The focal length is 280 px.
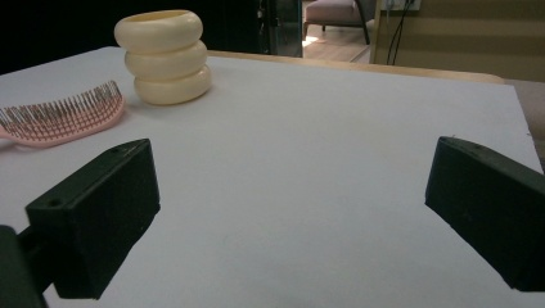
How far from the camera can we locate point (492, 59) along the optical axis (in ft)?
3.912

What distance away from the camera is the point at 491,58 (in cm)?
119.3

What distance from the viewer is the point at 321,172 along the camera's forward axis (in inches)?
8.85

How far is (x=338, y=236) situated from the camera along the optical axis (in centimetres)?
17.1

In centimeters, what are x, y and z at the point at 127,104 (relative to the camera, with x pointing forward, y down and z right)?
(36.9, -6.5, -19.1)

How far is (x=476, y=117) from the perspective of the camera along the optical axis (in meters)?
0.280

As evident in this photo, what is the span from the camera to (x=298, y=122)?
0.974 ft

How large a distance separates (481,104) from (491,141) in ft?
0.263

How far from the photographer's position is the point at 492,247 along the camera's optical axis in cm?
7.2

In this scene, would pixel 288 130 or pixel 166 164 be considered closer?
pixel 166 164

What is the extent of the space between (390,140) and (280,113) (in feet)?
0.399

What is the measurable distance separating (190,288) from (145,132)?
200mm

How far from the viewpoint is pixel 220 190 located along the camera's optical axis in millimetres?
217

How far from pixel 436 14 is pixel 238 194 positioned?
143.3cm

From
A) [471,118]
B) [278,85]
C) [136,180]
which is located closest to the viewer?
[136,180]

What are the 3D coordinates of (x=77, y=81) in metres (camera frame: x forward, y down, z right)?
(0.462, -0.121, -0.324)

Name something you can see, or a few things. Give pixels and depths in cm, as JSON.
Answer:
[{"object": "cup", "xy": [166, 57], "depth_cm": 32.5}]

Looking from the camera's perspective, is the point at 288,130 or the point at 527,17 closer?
the point at 288,130
